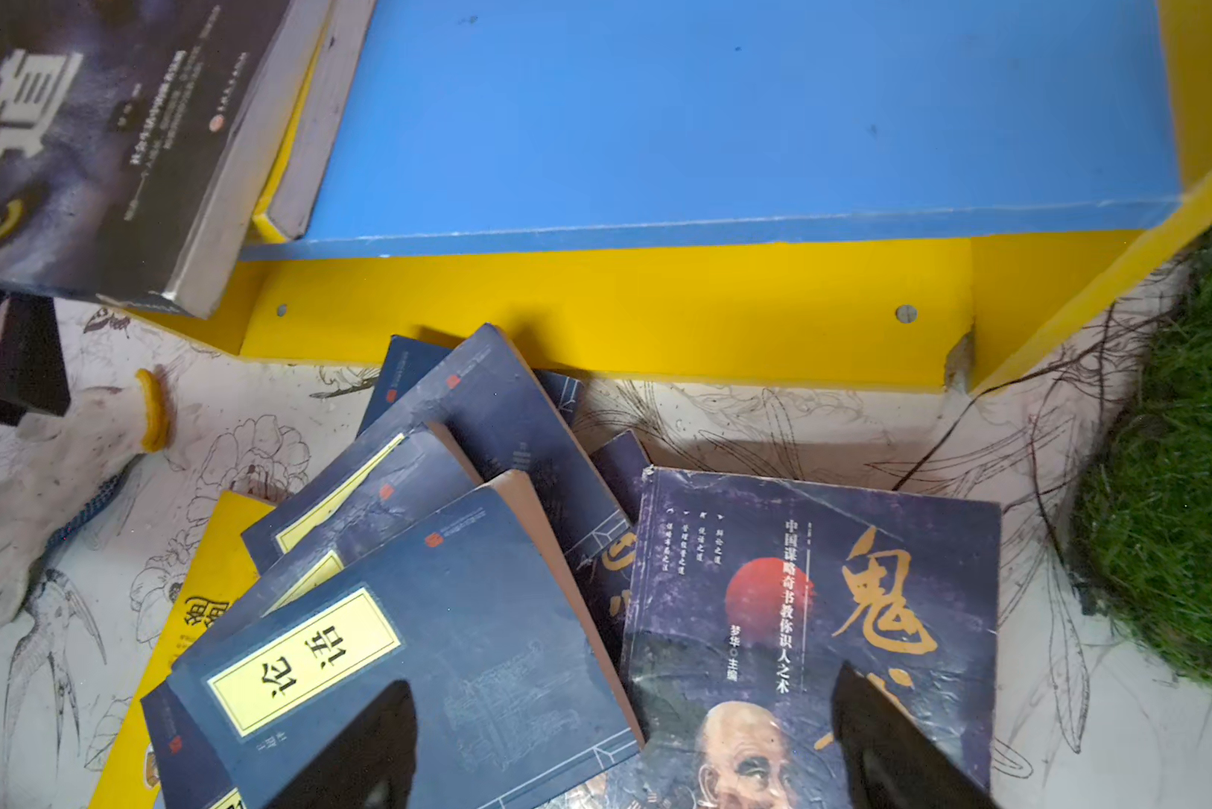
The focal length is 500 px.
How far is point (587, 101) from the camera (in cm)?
17.8
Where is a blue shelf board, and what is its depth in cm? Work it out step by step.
Position in the image: (560, 118)
Opposite edges: (342, 122), (1168, 98)
Size in pixels = √((1168 - 342)² + (122 - 98)²) = 826 px
Physical size ≈ 27.2 cm
Distance = focal length · physical size / size in pixels = 500 · 27.2 / 826 = 16.5 cm
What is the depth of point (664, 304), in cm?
30.2
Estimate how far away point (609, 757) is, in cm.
22.2
